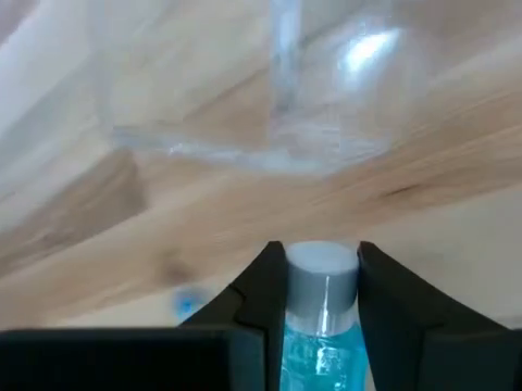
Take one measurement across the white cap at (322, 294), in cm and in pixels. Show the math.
Actual size ≈ 2.5 cm
Endpoints: (322, 241), (322, 335)
Apparent size = 335 - 241 = 94 px
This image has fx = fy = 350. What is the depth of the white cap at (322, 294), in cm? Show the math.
Depth = focal length * actual size / apparent size = 350 * 2.5 / 94 = 9.3 cm
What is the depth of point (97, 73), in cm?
19.1
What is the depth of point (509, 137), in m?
0.116
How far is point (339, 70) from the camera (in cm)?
13.6
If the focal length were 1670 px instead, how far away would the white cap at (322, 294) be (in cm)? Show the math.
Depth = focal length * actual size / apparent size = 1670 * 2.5 / 94 = 44.4 cm
